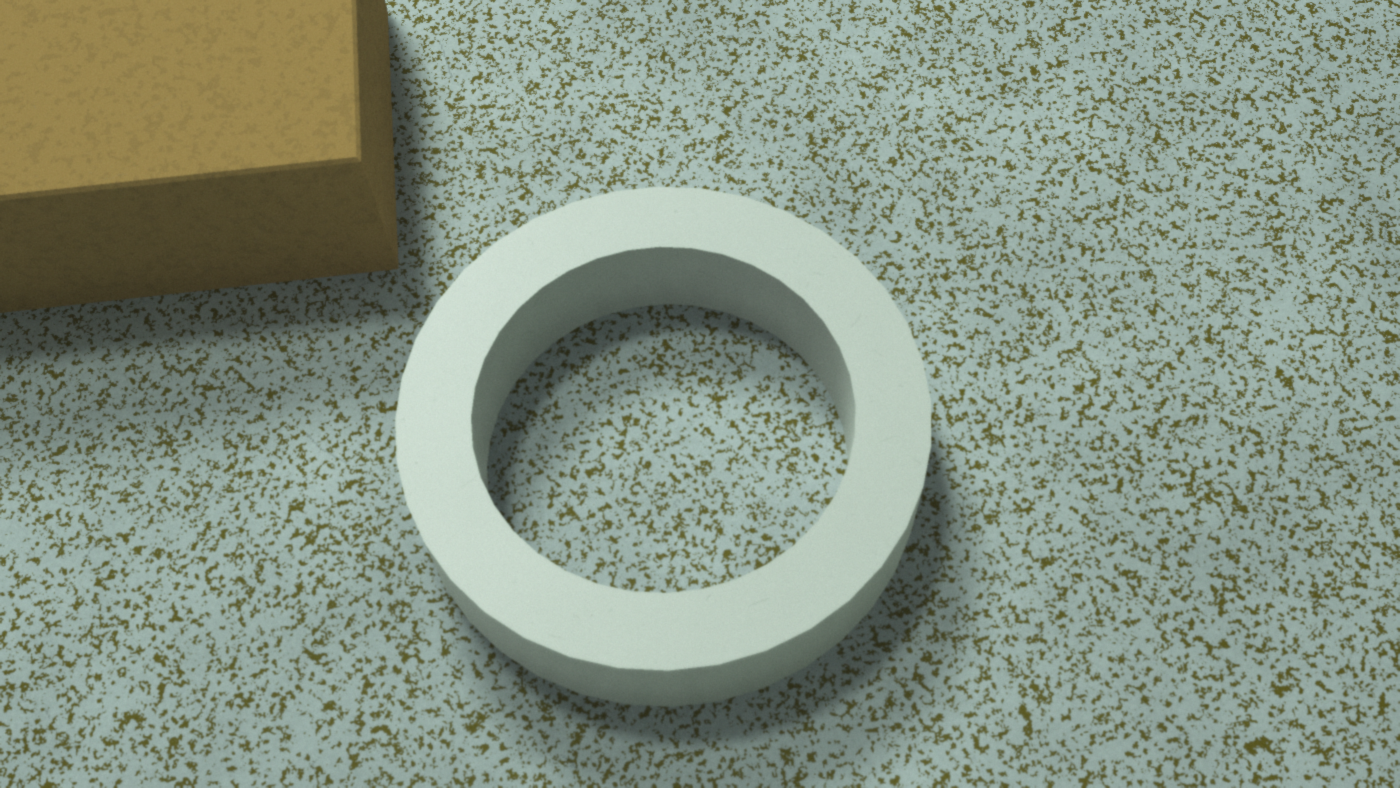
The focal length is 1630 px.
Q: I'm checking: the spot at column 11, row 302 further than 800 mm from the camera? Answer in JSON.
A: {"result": false}
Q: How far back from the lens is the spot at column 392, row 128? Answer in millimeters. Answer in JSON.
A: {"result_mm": 381}
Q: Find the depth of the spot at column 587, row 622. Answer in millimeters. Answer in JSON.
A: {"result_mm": 302}
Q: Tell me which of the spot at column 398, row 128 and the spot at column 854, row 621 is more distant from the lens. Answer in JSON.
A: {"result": "spot at column 398, row 128"}
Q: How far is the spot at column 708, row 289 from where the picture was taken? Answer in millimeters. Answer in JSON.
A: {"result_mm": 352}
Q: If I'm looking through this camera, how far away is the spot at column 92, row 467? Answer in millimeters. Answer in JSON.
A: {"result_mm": 344}
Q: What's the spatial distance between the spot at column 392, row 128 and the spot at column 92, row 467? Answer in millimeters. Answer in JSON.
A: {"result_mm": 103}
